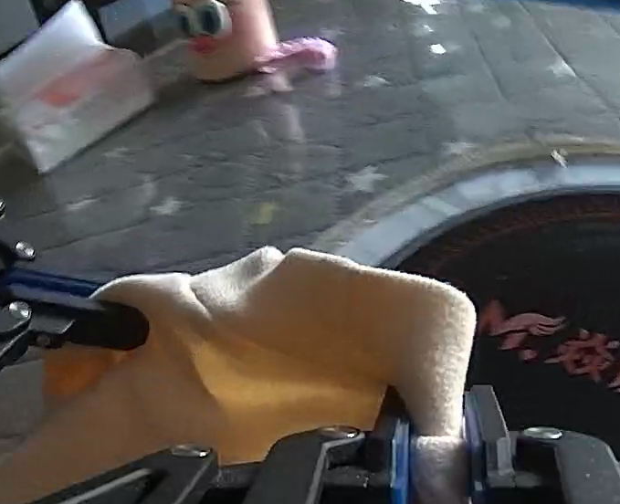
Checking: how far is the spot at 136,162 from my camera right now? 501 millimeters
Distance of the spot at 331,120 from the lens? 463 millimeters
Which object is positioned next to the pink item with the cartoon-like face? A white, partly translucent packet with a reddish marking is next to the pink item.
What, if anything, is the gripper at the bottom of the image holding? The gripper is holding a corner of a pale yellow cloth.
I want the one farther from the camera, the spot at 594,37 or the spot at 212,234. the spot at 594,37
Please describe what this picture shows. The picture shows black and blue robotic grippers handling a pale yellow cloth above a grey surface patterned with white stars, with a round black area bearing red markings on the right and a white packet and a pink item with a cartoon-like face in the background.
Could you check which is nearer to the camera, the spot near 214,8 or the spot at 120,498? the spot at 120,498
